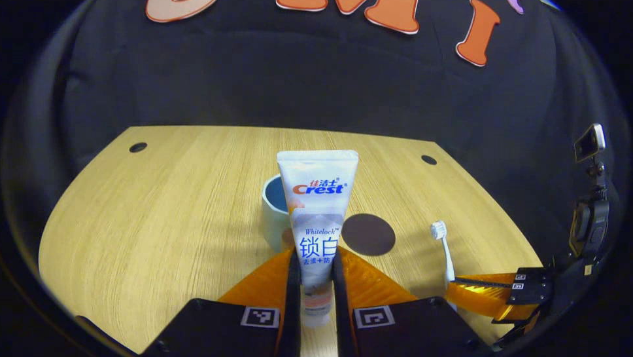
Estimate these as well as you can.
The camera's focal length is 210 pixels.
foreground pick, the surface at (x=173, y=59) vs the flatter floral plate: Not in view
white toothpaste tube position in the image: (x=317, y=223)
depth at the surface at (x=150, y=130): 487 millimetres
